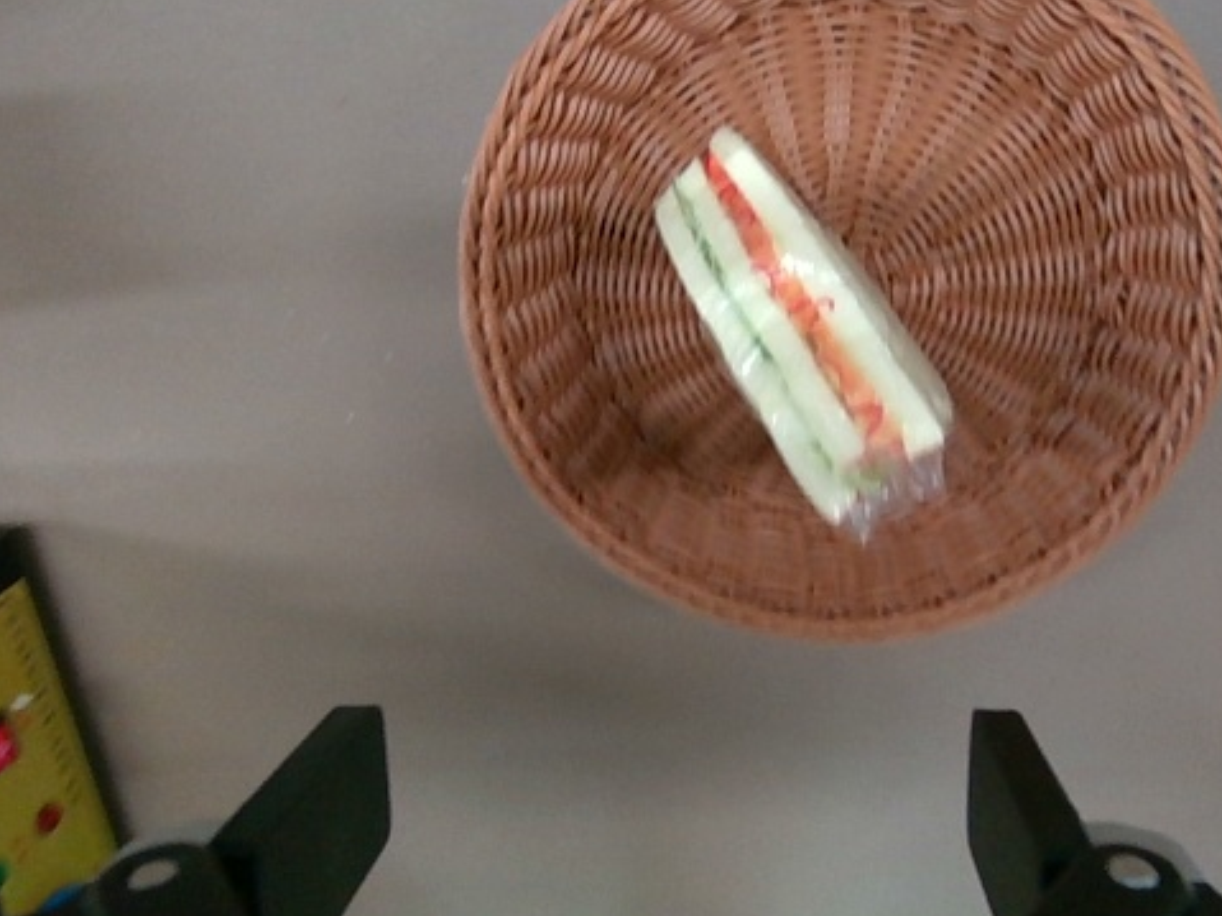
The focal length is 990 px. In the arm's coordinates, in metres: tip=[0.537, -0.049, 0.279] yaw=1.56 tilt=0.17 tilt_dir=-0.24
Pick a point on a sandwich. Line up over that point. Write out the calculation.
Sandwich: pixel (804, 358)
Where the gripper would land: (741, 381)
Gap right in the image ≈ 0.021 m
Gap up in the image ≈ 0.010 m
Image right, in the arm's axes = (cos(yaw), sin(yaw)) = (cos(1.56), sin(1.56)) = (0.011, 1.000)
Image up, in the arm's axes = (-sin(yaw), cos(yaw)) = (-1.000, 0.011)
Move = gap right × image right + gap up × image up = 0.021 × (0.011, 1.000) + 0.010 × (-1.000, 0.011) = (-0.010, 0.021) m
Target = tip + move = (0.537, -0.049) + (-0.010, 0.021) = (0.527, -0.028) m
Distance to move = √((-0.010)² + 0.021²) = 0.023 m
Lined up to begin with (within 0.02 m)? 0.023 ≥ 0.02, so no
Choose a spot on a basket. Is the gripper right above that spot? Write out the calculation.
Basket: pixel (1060, 167)
Where the gripper would land: (741, 381)
Gap right in the image ≈ 0.123 m
Gap up in the image ≈ 0.064 m
Image right, in the arm's axes = (cos(yaw), sin(yaw)) = (cos(1.56), sin(1.56)) = (0.011, 1.000)
Image up, in the arm's axes = (-sin(yaw), cos(yaw)) = (-1.000, 0.011)
Move = gap right × image right + gap up × image up = 0.123 × (0.011, 1.000) + 0.064 × (-1.000, 0.011) = (-0.063, 0.124) m
Target = tip + move = (0.537, -0.049) + (-0.063, 0.124) = (0.474, 0.075) m
Distance to move = √((-0.063)² + 0.124²) = 0.139 m
Lined up (within 0.02 m)? 0.139 ≥ 0.02, so no
